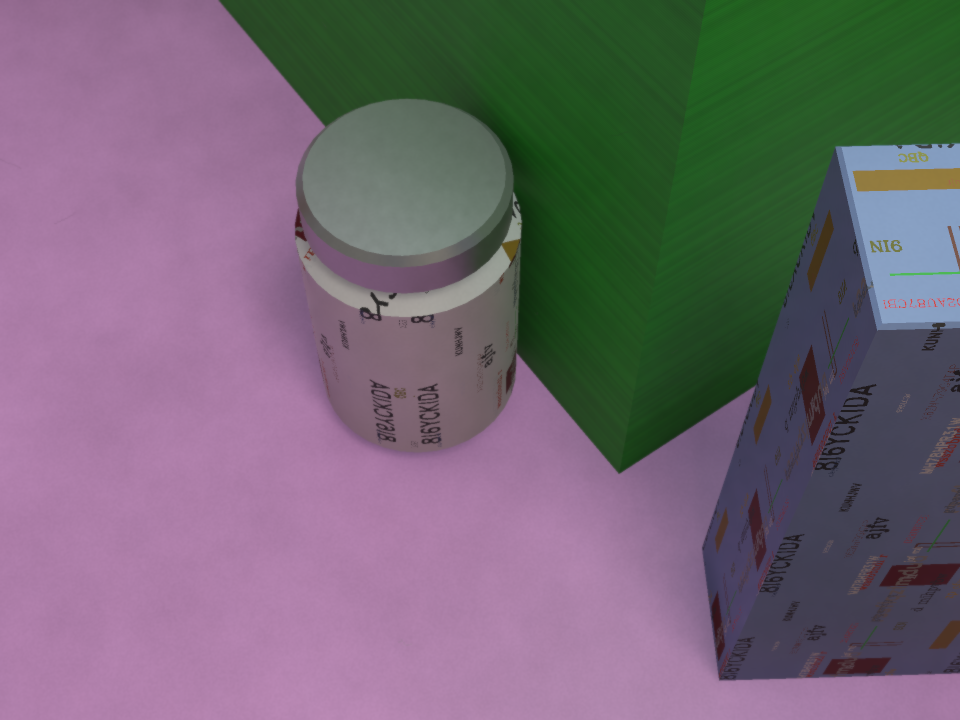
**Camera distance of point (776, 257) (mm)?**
350 millimeters

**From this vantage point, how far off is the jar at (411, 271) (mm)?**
324 millimeters

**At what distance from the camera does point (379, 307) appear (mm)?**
336 millimeters

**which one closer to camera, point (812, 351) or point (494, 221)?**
Point (812, 351)

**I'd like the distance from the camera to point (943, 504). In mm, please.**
274 millimeters

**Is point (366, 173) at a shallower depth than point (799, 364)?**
No

